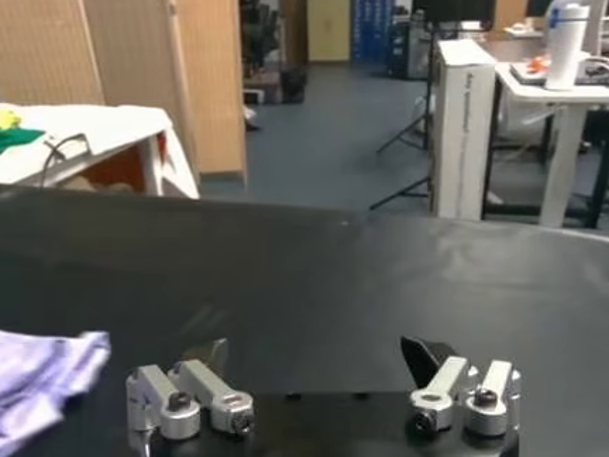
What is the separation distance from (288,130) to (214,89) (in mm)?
1480

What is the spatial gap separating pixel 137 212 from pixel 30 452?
38.6 cm

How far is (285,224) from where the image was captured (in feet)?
1.905

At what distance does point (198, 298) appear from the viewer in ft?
1.478

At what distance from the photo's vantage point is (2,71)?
2178mm

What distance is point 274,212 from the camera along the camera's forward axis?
2.022 ft

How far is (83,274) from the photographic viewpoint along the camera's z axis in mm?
499

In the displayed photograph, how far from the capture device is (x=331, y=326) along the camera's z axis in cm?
40.2

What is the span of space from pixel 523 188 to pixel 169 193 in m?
2.109

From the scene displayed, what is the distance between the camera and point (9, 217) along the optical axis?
2.118ft

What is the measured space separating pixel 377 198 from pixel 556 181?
1373 millimetres

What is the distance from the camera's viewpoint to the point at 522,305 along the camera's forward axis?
415 mm

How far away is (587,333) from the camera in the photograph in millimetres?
379

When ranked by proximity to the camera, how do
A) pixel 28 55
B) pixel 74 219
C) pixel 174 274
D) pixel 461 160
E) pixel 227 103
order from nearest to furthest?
pixel 174 274 < pixel 74 219 < pixel 461 160 < pixel 28 55 < pixel 227 103

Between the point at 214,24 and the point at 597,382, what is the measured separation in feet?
8.487

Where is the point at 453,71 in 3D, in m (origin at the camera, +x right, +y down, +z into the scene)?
(0.370, -0.391, 1.170)

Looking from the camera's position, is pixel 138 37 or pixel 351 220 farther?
pixel 138 37

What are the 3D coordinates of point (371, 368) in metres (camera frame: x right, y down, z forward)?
(0.051, 0.108, 0.355)

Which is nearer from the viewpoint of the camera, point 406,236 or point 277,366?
point 277,366

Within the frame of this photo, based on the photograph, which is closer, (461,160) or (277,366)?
(277,366)

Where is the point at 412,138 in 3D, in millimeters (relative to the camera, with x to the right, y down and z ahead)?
(854, -709, 3729)

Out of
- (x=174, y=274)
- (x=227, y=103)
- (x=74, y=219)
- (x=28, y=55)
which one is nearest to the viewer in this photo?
(x=174, y=274)

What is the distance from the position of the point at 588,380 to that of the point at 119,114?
121.6 cm
